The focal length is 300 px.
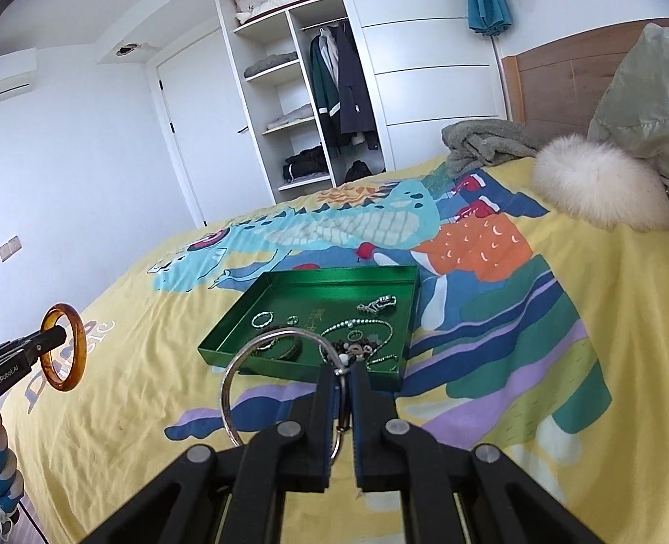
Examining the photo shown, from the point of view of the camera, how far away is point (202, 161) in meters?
2.305

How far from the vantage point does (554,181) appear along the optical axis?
1.161 feet

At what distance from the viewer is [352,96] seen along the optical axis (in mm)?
1407

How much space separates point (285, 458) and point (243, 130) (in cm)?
248.3

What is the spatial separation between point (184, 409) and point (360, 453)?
0.385 meters

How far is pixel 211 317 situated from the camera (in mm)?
538

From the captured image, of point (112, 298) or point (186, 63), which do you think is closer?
point (112, 298)

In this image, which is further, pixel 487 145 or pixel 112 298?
pixel 112 298

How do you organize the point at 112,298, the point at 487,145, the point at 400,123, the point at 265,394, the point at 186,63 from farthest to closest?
the point at 186,63 > the point at 400,123 > the point at 112,298 > the point at 487,145 > the point at 265,394

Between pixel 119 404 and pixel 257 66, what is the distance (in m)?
1.817

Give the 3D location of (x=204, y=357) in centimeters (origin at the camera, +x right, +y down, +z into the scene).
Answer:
(-20.1, 12.7, 40.7)

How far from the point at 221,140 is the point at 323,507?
256.9 cm

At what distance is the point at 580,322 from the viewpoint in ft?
0.681

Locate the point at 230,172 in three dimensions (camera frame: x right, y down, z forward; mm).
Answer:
(-895, -866, 2315)

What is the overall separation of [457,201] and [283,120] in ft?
4.624

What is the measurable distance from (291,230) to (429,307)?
1.800ft

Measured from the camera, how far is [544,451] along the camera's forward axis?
16.0 cm

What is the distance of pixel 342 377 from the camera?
10.9cm

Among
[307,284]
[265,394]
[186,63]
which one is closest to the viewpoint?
[265,394]

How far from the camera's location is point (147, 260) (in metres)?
1.164

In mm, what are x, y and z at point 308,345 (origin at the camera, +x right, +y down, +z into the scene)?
(-37, 103, 405)

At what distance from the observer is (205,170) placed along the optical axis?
234.6 cm

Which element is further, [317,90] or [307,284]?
[317,90]
